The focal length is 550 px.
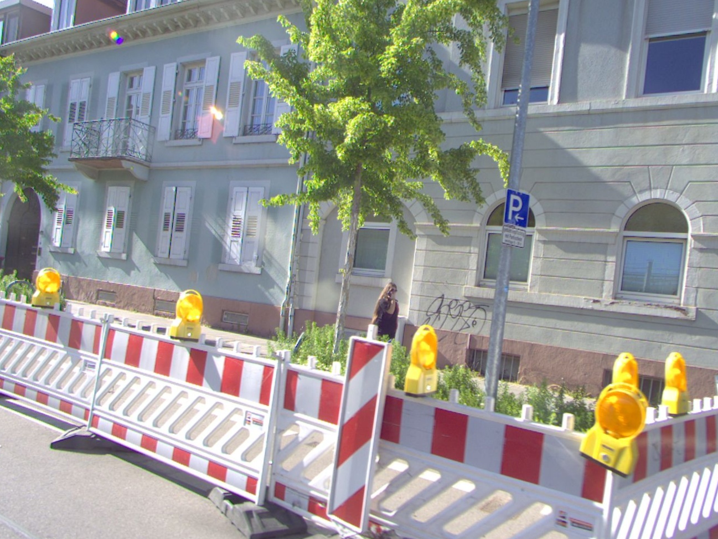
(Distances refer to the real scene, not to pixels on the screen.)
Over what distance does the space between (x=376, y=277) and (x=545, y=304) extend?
13.2ft

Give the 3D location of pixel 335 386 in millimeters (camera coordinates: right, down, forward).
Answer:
(-291, 1445, 6925)

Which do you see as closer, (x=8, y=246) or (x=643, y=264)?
(x=643, y=264)

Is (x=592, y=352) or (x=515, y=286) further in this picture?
(x=515, y=286)

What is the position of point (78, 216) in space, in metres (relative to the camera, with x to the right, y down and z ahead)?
(-9.19, -1.65, 18.63)

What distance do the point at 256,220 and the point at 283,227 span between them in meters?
1.06

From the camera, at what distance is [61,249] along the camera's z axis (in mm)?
18916

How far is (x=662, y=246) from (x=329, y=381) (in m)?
6.54

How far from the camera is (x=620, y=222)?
960 cm

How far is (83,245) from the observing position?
18290 millimetres

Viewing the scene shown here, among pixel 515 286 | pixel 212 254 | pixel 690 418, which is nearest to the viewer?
pixel 690 418

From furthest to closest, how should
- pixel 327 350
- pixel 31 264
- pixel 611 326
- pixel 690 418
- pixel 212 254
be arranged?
pixel 31 264
pixel 212 254
pixel 611 326
pixel 327 350
pixel 690 418

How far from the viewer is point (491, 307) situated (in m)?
10.7

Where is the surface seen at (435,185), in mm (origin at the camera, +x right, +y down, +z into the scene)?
(1633, -1711, 11664)

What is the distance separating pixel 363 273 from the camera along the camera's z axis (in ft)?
42.0

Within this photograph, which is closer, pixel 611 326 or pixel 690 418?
pixel 690 418

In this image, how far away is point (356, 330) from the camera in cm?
1254

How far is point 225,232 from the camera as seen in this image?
49.0 feet

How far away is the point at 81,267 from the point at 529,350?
14758 millimetres

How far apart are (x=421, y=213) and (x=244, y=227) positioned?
16.7 feet

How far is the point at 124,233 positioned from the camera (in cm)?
1725

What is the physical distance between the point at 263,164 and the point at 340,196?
5911mm

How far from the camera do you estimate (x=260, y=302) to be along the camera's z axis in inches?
553
